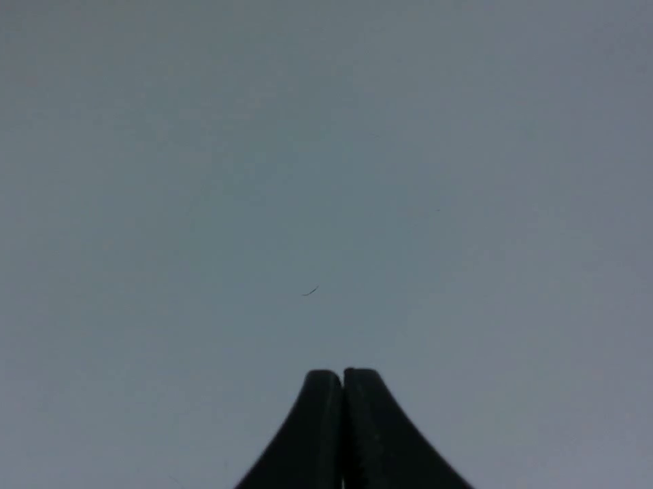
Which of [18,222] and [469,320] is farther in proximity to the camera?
[18,222]

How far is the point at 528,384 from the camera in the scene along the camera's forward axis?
2.439 feet

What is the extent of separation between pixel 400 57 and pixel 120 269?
0.469 meters

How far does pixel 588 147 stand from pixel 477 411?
0.342 meters

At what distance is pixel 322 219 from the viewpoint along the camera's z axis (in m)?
0.794

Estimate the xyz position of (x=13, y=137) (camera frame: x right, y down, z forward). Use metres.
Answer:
(-0.441, -0.151, 0.874)

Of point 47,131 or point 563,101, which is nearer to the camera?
point 563,101

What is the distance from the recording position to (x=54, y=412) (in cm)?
87.8

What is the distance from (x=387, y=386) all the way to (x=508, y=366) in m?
0.150

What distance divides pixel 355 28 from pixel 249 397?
49.7cm

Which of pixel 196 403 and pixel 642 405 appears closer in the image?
pixel 642 405

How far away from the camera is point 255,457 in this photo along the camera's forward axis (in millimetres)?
818

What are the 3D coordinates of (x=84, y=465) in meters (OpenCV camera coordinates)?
(-0.342, 0.313, 0.868)

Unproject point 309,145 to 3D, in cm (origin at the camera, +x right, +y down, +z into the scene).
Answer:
(-2.1, -12.7, 79.4)

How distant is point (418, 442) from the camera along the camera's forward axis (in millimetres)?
85

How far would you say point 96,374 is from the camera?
865mm

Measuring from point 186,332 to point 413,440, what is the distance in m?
0.784

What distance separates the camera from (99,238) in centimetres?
85.8

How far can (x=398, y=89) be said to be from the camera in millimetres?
769

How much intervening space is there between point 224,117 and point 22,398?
0.501 meters

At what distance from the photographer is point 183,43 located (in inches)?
32.43
